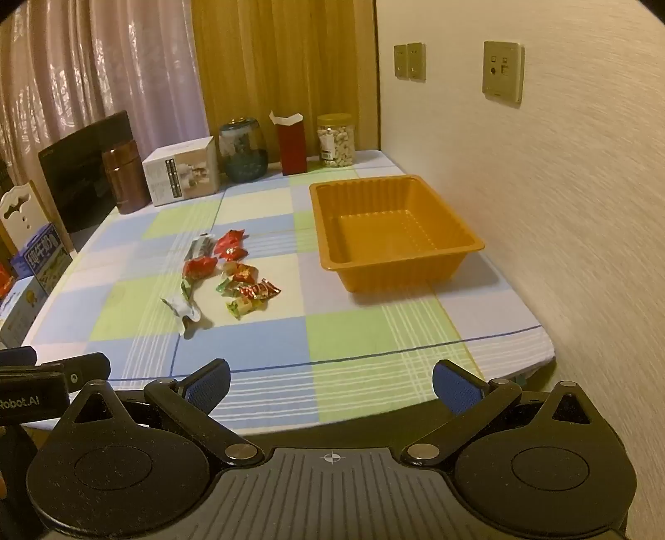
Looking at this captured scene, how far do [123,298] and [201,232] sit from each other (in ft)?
0.717

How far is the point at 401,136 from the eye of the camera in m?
0.725

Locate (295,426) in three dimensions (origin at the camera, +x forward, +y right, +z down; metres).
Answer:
(0.280, -0.035, 0.135)

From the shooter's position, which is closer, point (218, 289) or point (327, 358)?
point (327, 358)

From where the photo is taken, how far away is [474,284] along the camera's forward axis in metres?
0.414

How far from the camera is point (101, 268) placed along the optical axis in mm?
529

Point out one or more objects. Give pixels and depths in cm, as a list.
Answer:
- tray (328, 258): 37.6 cm

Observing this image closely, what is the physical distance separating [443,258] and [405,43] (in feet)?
1.807

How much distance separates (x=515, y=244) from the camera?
15.18 inches

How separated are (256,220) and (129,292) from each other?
0.944ft

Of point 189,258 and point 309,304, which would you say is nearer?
point 309,304

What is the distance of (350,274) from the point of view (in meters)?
0.381

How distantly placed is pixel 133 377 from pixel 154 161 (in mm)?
582

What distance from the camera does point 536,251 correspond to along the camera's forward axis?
1.126 feet

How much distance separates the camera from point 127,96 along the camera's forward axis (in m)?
1.231

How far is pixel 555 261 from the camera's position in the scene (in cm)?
31.0

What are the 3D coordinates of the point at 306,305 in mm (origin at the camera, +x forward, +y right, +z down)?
(411, -34, 23)

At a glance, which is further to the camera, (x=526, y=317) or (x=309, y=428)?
(x=526, y=317)
